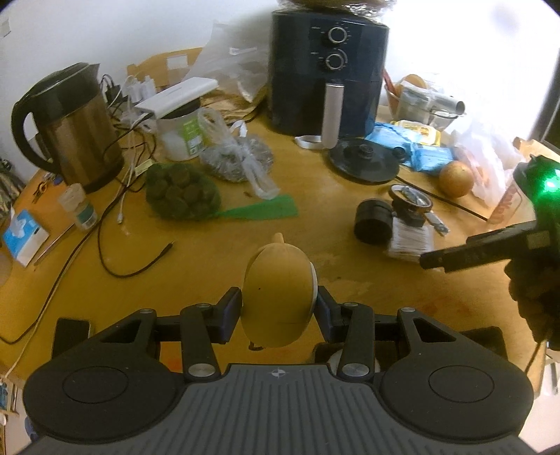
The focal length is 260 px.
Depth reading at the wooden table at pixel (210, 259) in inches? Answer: 13.0 inches
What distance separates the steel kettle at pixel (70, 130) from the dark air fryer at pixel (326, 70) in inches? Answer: 18.3 inches
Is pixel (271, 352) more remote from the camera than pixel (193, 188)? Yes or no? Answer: No
